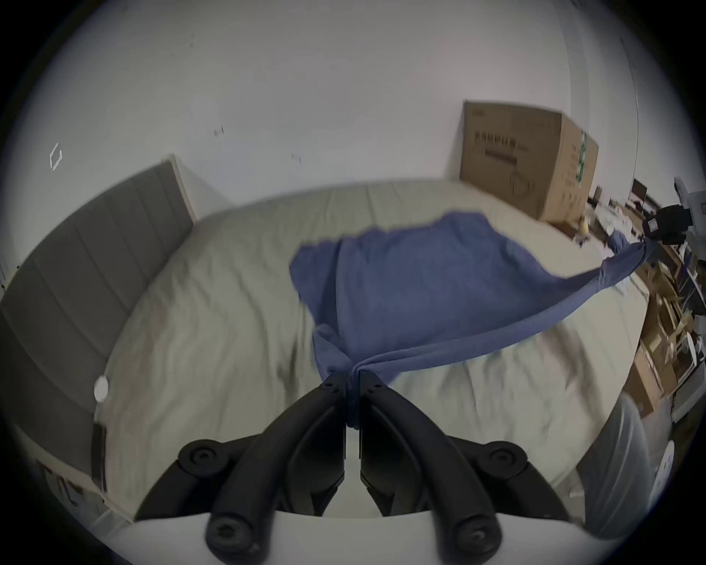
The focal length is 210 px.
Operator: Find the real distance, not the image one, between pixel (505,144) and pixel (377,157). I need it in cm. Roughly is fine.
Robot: ~63 centimeters
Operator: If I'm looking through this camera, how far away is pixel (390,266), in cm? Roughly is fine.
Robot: ~39 centimeters
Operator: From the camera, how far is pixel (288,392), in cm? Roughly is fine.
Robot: ~24 centimeters
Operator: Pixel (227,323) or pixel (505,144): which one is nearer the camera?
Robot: pixel (227,323)
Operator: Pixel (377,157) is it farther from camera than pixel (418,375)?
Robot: yes
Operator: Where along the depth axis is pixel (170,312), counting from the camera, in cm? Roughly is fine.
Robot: ~36 centimeters
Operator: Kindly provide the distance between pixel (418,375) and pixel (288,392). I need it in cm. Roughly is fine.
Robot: ~17 centimeters
